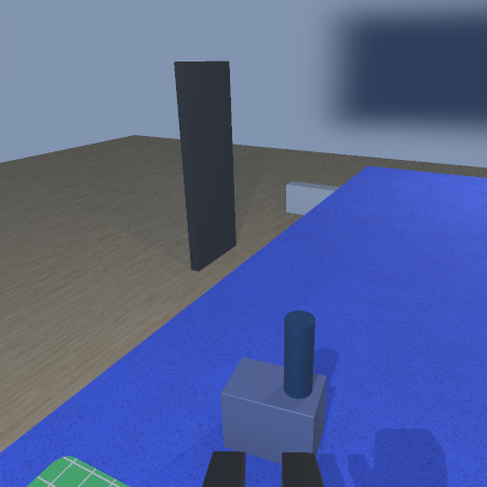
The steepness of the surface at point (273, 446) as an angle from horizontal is 90°.
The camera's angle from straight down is 66°.
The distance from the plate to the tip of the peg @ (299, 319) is 5.8 centimeters.
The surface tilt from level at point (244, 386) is 0°.
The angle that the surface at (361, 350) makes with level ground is 0°.
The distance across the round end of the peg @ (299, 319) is 2.1 centimeters.
